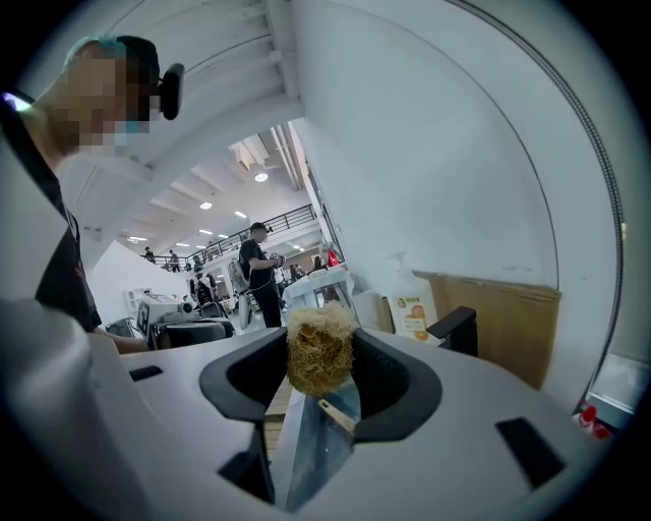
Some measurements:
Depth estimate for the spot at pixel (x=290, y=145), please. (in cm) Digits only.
420.1

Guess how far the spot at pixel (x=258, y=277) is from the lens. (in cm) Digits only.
157.2

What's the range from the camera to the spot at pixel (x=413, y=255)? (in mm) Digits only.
544

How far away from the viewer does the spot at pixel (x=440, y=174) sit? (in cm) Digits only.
29.4

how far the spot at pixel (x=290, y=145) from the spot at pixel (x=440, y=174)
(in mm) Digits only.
5269

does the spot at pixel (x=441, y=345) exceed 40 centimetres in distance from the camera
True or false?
false

